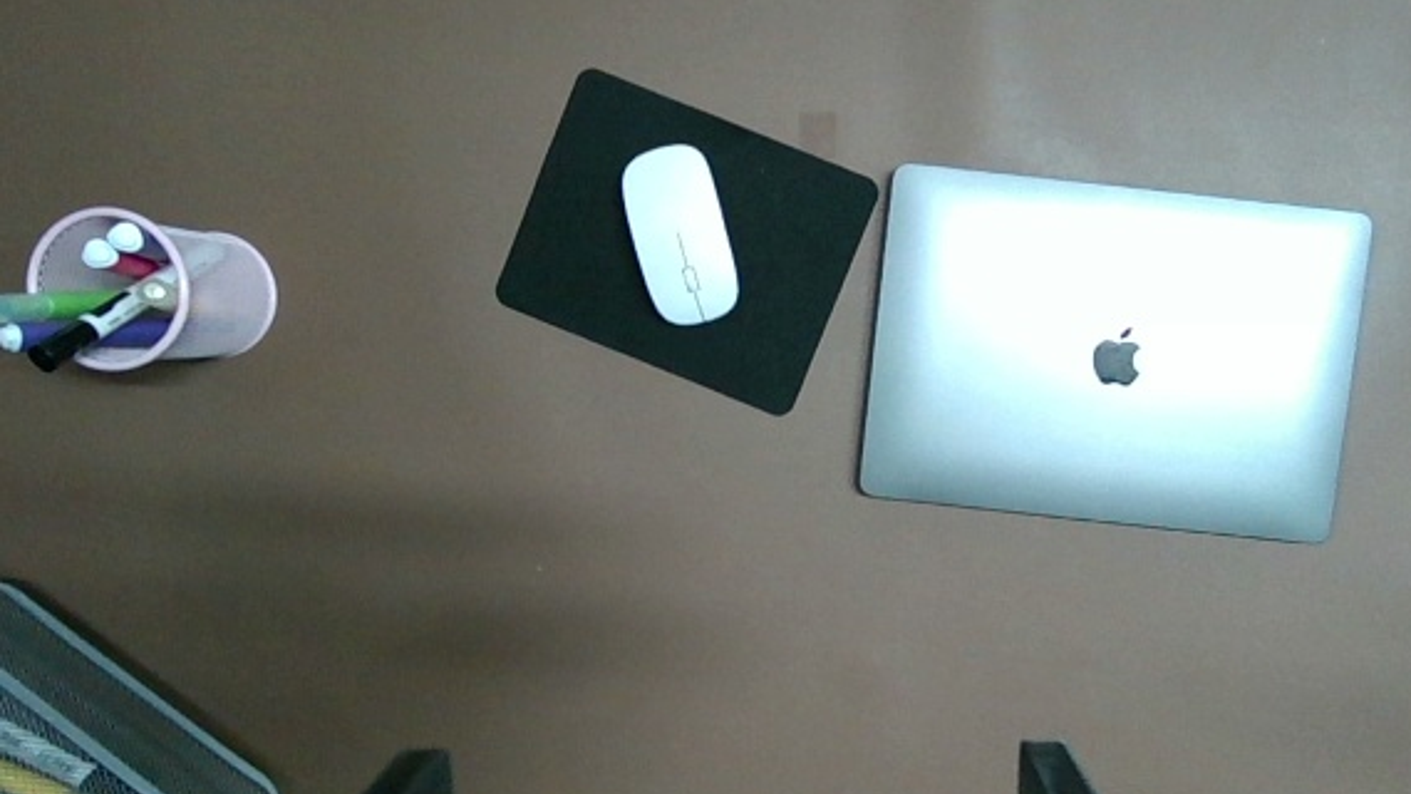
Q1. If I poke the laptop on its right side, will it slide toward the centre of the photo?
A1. Yes.

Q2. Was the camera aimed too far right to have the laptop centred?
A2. No.

